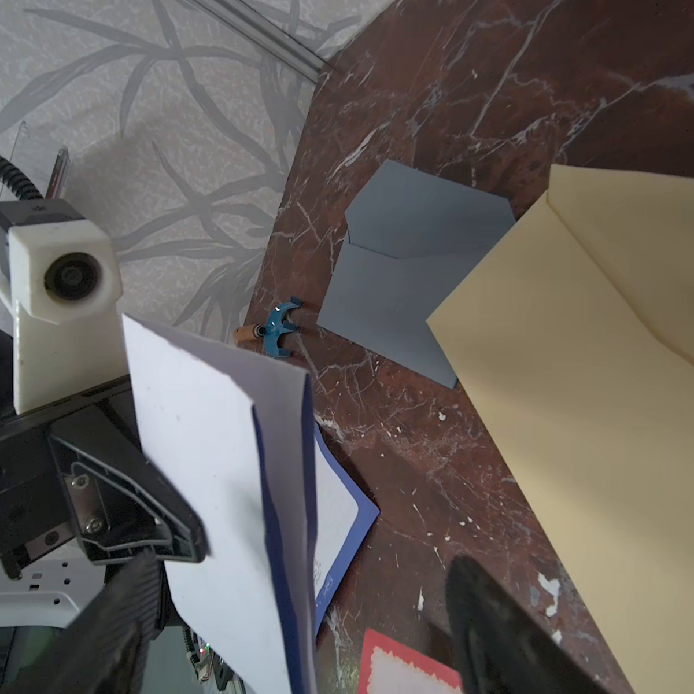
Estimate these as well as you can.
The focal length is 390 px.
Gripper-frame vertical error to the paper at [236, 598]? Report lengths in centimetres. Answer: Move 2.8 centimetres down.
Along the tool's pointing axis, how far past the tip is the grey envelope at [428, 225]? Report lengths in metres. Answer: That'd be 0.253 metres.
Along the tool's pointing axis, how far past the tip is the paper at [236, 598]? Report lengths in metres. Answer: That'd be 0.012 metres.
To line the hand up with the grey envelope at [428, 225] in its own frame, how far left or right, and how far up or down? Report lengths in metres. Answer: Go 0.099 metres right and 0.033 metres up.
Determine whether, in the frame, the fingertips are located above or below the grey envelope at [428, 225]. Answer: The fingertips appear below the grey envelope at [428, 225] in the frame.
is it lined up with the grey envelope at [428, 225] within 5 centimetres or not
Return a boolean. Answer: false
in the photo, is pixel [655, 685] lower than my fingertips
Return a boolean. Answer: True.
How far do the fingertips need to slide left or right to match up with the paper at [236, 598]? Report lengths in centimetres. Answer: For the paper at [236, 598]: 2.0 centimetres left.
